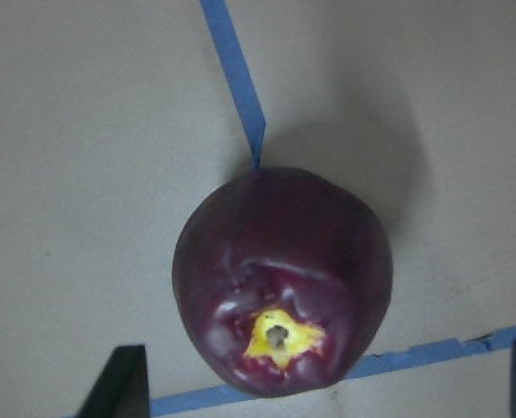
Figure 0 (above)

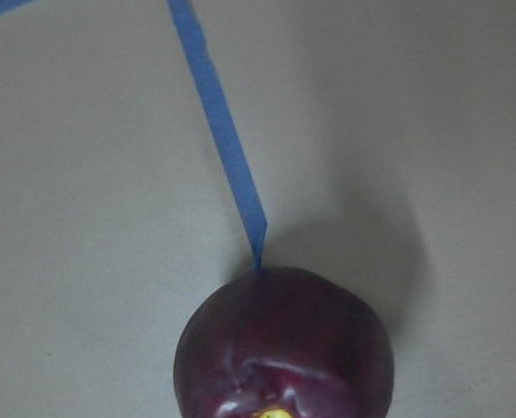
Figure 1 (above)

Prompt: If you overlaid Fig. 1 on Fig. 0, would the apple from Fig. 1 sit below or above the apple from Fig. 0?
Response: below

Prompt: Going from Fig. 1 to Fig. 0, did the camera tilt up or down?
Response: down

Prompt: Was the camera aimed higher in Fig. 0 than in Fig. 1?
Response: no

